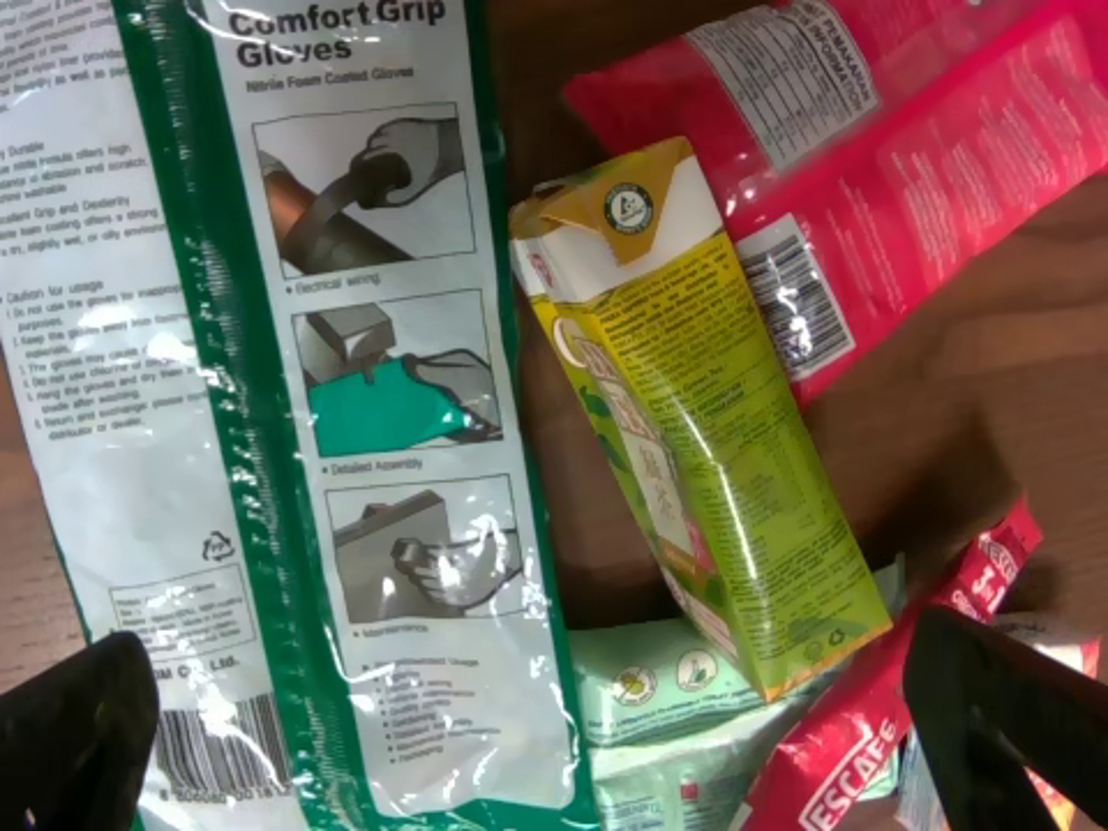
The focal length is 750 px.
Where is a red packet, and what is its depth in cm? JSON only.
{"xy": [864, 739], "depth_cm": 21.8}
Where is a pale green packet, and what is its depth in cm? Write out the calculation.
Location: (679, 695)
Opposite edges: (587, 737), (805, 712)
Span in the image = sqrt((805 - 587)^2 + (737 - 712)^2) = 219 px
Real span: about 6.8 cm
Distance = focal length * real span / span in the image = 750 * 6.8 / 219 = 23.3 cm
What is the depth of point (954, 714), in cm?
8.5
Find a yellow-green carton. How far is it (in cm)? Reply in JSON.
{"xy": [702, 416], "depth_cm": 16.9}
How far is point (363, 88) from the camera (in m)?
0.18
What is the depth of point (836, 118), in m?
0.18
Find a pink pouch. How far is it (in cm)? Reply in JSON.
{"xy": [887, 139], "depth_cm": 18.7}
